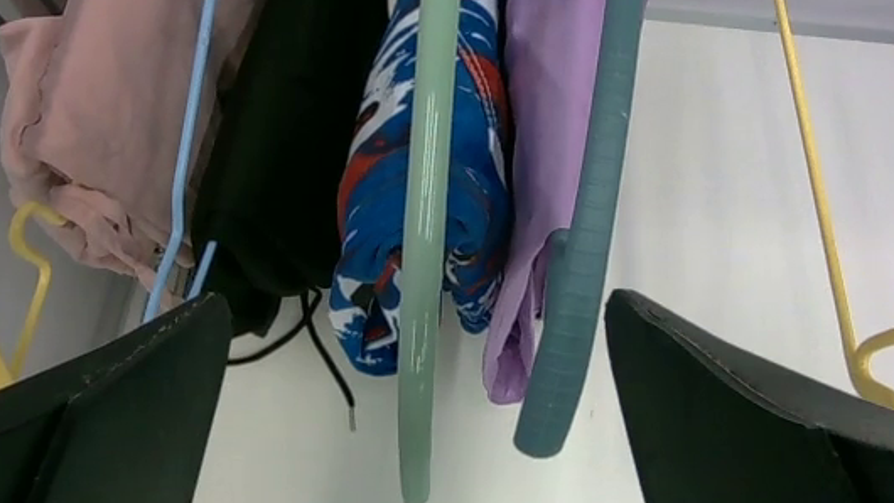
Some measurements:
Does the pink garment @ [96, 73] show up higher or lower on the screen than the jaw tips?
Higher
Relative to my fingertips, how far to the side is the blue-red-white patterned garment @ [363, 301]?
Left: 1.1 in
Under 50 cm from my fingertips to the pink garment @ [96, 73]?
Yes
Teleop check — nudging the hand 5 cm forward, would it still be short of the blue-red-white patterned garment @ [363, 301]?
Yes
